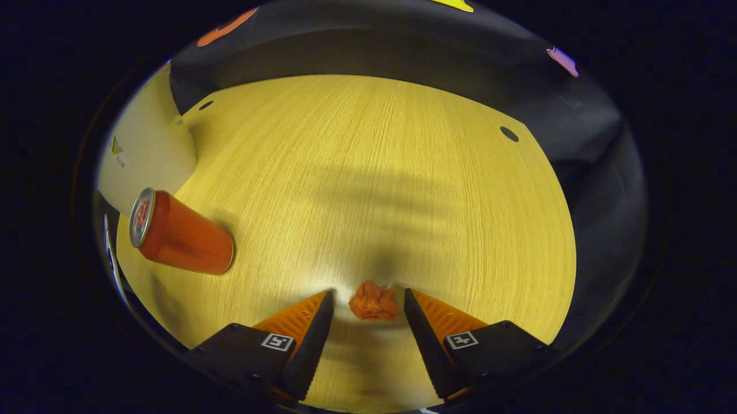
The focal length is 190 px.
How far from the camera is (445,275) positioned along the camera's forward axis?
6.70 inches

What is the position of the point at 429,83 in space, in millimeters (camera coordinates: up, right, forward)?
(396, 160, 356)

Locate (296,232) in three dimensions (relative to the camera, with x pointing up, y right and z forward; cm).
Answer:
(-2.1, -7.5, 17.8)

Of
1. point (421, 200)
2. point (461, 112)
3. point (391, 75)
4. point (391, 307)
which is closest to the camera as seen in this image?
point (391, 307)

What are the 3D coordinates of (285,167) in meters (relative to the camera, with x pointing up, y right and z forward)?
(0.067, -0.107, 0.211)

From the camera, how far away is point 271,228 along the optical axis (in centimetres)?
17.7

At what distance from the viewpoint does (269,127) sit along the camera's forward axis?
0.800 ft

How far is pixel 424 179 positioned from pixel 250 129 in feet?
0.987

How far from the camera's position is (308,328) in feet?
0.290

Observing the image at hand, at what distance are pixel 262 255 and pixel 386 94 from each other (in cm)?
38.9

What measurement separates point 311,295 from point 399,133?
0.266m

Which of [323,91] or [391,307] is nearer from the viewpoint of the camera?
[391,307]

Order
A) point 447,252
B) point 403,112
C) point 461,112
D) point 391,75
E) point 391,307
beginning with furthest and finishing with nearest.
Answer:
point 391,75, point 461,112, point 403,112, point 447,252, point 391,307

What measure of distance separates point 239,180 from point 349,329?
0.239 metres

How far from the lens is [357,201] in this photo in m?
0.197

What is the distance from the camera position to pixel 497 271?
174mm

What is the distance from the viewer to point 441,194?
0.692 feet

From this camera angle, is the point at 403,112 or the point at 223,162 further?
the point at 403,112

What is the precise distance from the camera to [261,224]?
17.8 cm

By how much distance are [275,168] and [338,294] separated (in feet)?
0.602

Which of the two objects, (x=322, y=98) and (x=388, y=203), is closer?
(x=388, y=203)

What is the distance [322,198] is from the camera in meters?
0.196

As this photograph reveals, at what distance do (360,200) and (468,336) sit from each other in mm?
172
